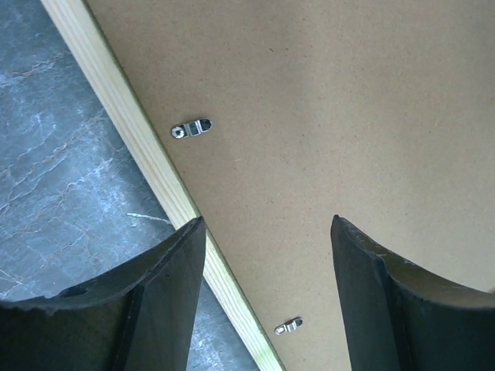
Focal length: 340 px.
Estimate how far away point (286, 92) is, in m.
0.212
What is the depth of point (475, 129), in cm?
27.5
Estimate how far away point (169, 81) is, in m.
0.187
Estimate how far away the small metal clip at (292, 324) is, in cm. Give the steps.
Physical size ≈ 2.4 cm
Edge pixels: (275, 333), (302, 320)
Apparent size = √((302 − 275)² + (333 − 320)²) = 30 px
Distance from the camera = focal length × physical size ÷ apparent size = 340 × 2.4 ÷ 30 = 27.2 cm
